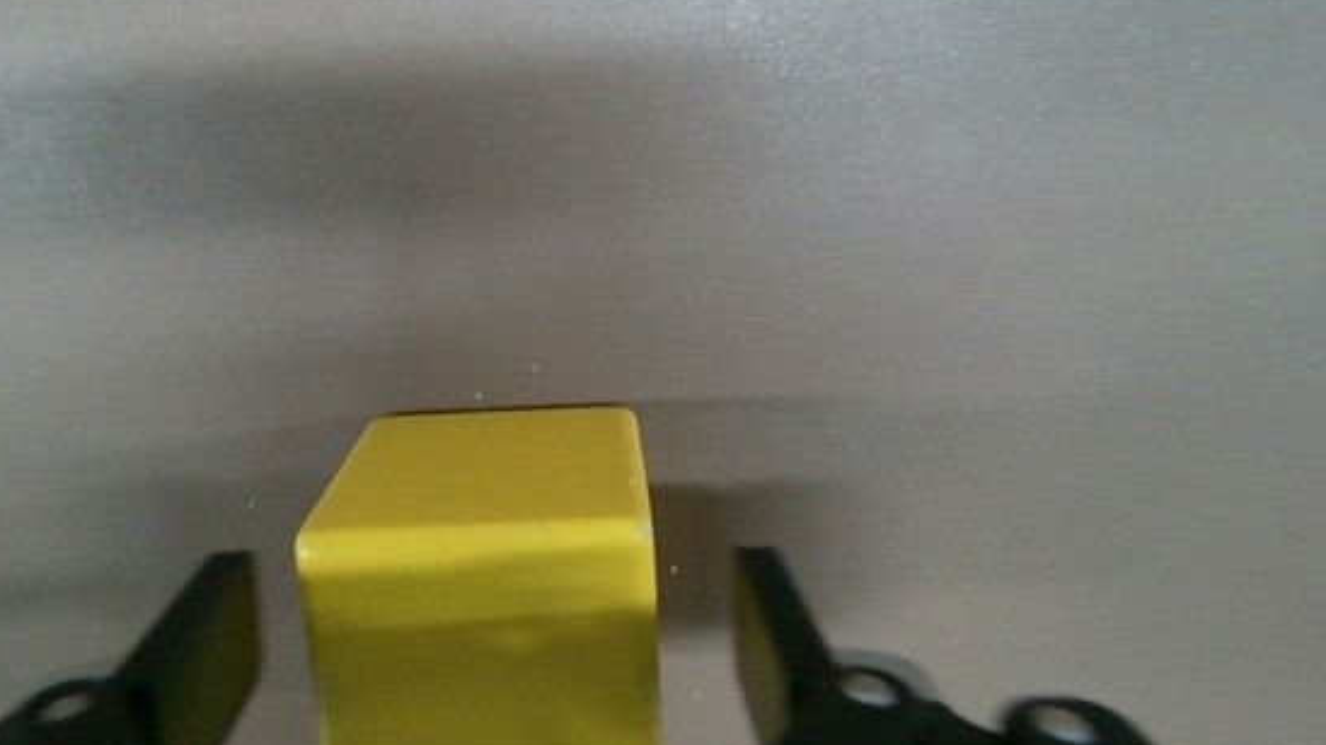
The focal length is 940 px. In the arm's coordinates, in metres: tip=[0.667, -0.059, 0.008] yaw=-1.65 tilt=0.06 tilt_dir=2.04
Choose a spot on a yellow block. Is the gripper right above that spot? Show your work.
Yellow block: pixel (473, 550)
Going straight down, the gripper lands at: (496, 581)
Gap right in the picture ≈ 0.000 m
Gap up in the picture ≈ 0.020 m
Picture right, in the arm's axes = (cos(yaw), sin(yaw)) = (cos(-1.65), sin(-1.65)) = (-0.079, -0.997)
Picture up, in the arm's axes = (-sin(yaw), cos(yaw)) = (0.997, -0.079)
Move = gap right · picture right + gap up · picture up = 0.000 · (-0.079, -0.997) + 0.020 · (0.997, -0.079) = (0.020, -0.002) m
Target = tip + move = (0.667, -0.059) + (0.020, -0.002) = (0.687, -0.061) m
Length of the move = √(0.020² + (-0.002)²) = 0.02010 m
Lined up (within 0.02 m)? 0.02010 ≥ 0.02, so no
